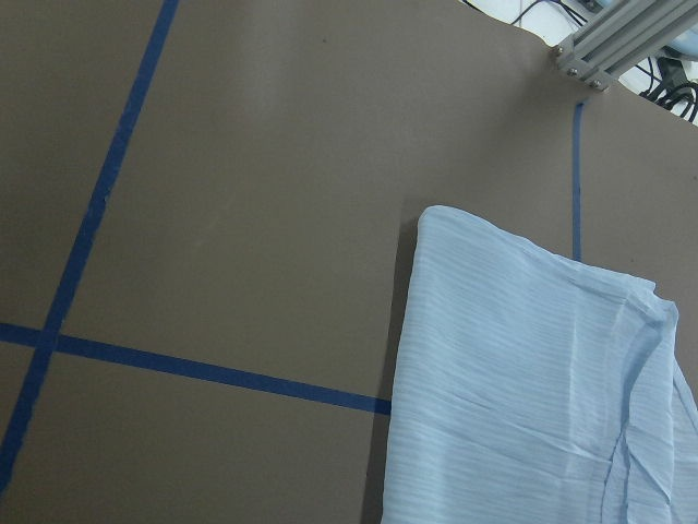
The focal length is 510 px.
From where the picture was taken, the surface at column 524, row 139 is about 490 mm away.
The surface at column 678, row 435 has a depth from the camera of 458 mm.
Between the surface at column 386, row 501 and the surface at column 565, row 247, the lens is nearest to the surface at column 386, row 501.
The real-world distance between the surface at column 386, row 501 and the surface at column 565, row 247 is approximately 283 mm.
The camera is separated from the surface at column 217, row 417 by 312 mm.
